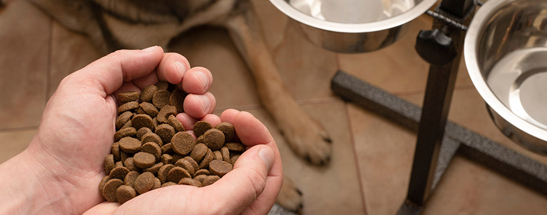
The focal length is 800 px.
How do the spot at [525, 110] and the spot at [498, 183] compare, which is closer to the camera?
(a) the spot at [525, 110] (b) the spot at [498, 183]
a
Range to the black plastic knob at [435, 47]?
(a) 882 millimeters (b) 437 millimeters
a
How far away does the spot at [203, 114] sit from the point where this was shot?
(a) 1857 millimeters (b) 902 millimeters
b
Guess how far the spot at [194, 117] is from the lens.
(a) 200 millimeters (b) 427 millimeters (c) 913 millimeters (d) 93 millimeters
c
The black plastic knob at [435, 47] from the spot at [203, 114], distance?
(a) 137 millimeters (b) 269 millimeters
b
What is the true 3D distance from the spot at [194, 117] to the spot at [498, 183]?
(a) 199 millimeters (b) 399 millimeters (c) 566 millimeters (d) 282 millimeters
c
